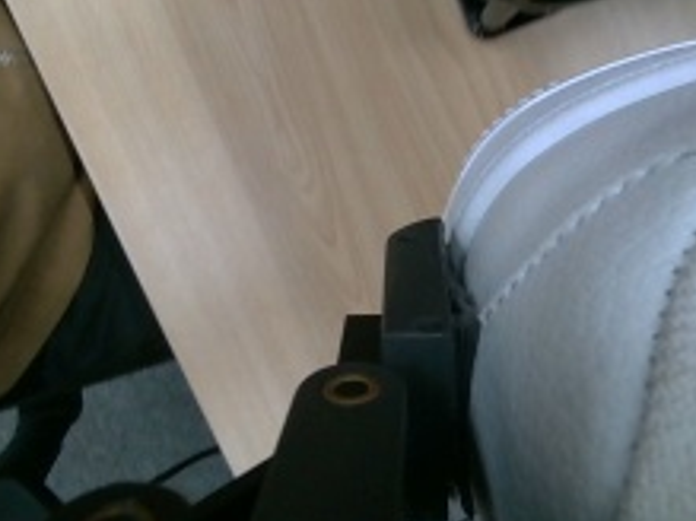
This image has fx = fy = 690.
Seen from the camera, the spot at (176, 300) lies at a depth of 44.3 cm.
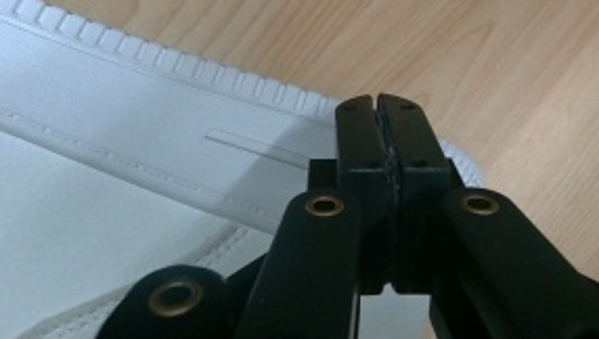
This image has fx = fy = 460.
Seen from the camera, the spot at (501, 47) lies at a depth of 20.4 cm.
